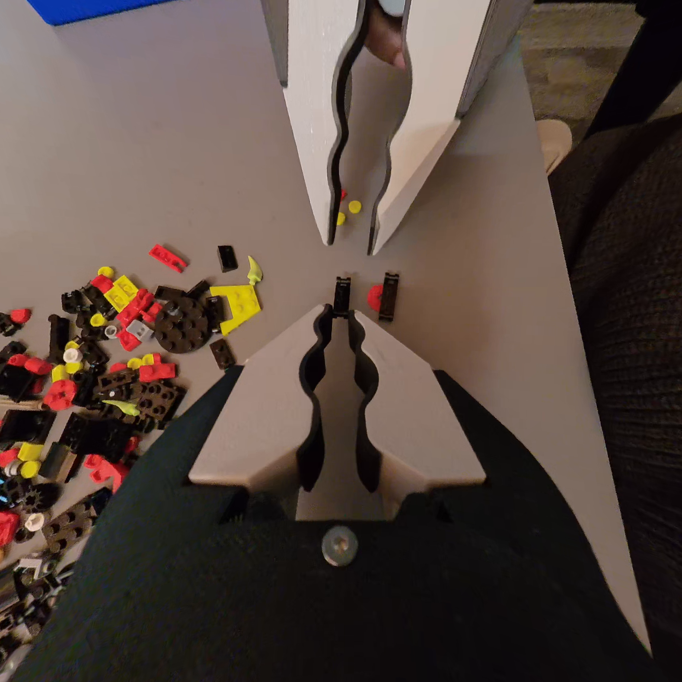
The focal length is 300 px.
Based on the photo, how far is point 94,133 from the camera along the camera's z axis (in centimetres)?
21.5

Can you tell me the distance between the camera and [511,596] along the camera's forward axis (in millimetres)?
44

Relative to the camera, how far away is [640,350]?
12.9 cm

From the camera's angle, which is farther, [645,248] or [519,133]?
[519,133]

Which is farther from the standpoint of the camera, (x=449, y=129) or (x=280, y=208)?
(x=280, y=208)

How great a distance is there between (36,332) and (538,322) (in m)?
0.29

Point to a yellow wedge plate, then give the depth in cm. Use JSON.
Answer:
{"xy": [239, 305], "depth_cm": 17.3}

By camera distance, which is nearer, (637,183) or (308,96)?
(308,96)

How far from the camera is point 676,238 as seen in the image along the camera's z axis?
0.436ft

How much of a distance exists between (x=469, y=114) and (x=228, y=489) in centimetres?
26.6

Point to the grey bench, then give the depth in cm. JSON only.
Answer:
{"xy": [162, 146], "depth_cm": 21.0}

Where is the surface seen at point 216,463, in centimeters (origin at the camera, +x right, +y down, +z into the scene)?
(-2.8, 2.7, 6.8)

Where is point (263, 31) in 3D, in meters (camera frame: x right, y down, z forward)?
(-0.061, -0.244, 0.238)

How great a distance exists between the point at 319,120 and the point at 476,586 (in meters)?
0.15

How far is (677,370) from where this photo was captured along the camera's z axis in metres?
0.12

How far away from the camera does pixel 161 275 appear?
0.602 feet

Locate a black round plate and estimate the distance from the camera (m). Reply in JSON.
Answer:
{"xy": [181, 328], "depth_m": 0.169}

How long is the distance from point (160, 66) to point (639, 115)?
422 mm

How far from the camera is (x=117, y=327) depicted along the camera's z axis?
17.1 centimetres

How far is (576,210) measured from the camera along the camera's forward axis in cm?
18.9
